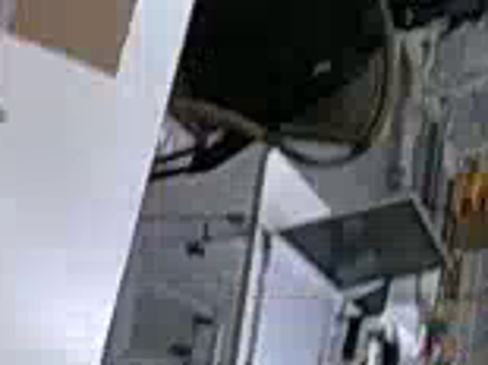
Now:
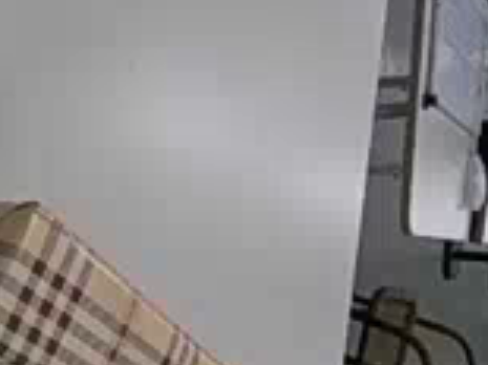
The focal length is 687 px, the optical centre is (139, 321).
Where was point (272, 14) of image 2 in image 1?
out of view
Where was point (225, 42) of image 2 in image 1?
out of view
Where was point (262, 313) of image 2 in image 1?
out of view
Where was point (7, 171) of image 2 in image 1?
out of view
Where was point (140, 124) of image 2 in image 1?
out of view
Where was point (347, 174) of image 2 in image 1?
out of view
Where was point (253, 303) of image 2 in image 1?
out of view
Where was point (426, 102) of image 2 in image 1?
out of view
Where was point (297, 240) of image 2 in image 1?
out of view
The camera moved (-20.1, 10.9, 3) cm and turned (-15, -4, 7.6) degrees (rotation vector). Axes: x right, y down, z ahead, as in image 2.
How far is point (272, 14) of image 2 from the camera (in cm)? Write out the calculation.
Same point in image 1: out of view, so can't triangulate
Estimated depth ≈ 41.3 cm
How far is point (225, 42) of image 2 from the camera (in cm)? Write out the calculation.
Same point in image 1: out of view, so can't triangulate
Estimated depth ≈ 37.5 cm
